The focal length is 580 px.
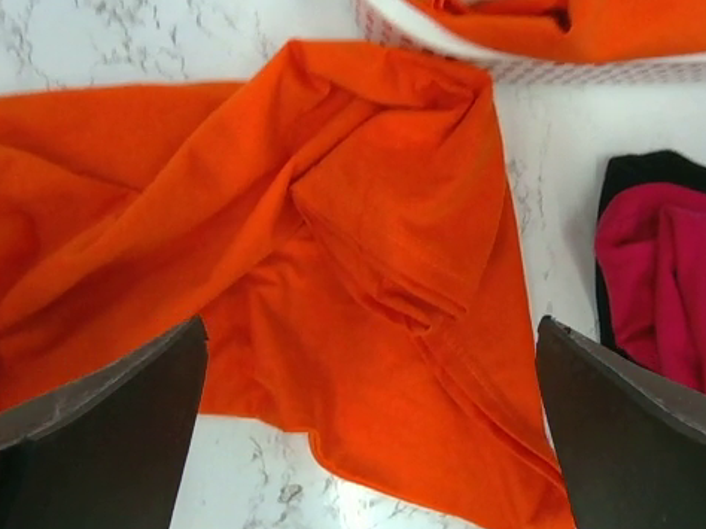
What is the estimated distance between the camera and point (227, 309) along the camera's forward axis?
29.3 cm

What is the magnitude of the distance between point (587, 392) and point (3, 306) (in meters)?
0.25

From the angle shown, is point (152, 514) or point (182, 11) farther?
point (182, 11)

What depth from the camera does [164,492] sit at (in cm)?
12.3

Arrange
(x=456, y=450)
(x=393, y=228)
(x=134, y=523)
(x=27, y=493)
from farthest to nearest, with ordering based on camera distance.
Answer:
(x=456, y=450), (x=393, y=228), (x=134, y=523), (x=27, y=493)

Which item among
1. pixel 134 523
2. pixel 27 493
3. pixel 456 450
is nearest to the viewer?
pixel 27 493

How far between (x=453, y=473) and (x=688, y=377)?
0.13 m

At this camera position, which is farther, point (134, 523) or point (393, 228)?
point (393, 228)

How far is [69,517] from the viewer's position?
8.6cm

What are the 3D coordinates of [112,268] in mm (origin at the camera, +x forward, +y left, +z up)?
(274, 111, -2)

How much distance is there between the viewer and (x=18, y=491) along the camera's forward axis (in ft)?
0.24

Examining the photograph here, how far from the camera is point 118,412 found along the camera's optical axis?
0.10m

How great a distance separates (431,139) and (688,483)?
233 millimetres

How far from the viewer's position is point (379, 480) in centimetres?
29.4

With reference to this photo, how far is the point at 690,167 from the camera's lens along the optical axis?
344 millimetres

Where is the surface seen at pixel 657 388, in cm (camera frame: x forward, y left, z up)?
(9.6, -5.2, -2.1)

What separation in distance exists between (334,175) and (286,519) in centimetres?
17.3

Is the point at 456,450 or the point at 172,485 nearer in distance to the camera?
the point at 172,485

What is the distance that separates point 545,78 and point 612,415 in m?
0.26

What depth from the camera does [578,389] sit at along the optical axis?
11.8 centimetres

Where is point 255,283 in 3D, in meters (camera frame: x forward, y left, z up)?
(0.295, 0.049, -0.010)

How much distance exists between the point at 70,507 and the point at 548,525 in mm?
277

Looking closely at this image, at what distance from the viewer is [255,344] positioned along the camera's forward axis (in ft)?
0.95
